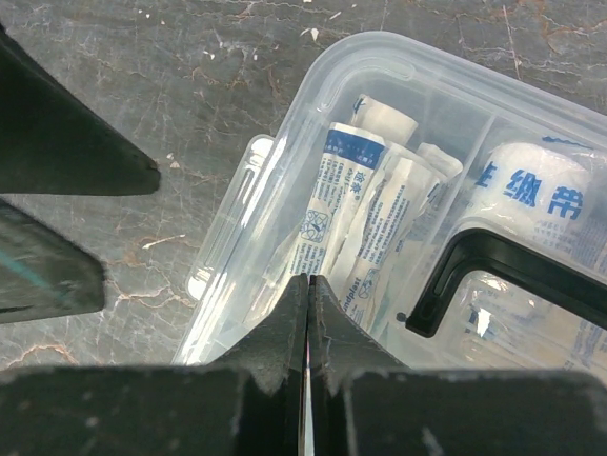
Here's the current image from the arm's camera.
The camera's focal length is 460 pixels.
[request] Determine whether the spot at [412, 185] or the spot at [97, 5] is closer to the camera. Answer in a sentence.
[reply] Of the spot at [412, 185] and the spot at [97, 5], the lower depth value goes to the spot at [412, 185].
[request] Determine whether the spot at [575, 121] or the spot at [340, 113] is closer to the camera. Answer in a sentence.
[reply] Of the spot at [575, 121] and the spot at [340, 113], the lower depth value goes to the spot at [575, 121].
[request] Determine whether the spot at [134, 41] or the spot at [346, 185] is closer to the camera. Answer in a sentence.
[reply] Of the spot at [134, 41] and the spot at [346, 185], the lower depth value goes to the spot at [346, 185].
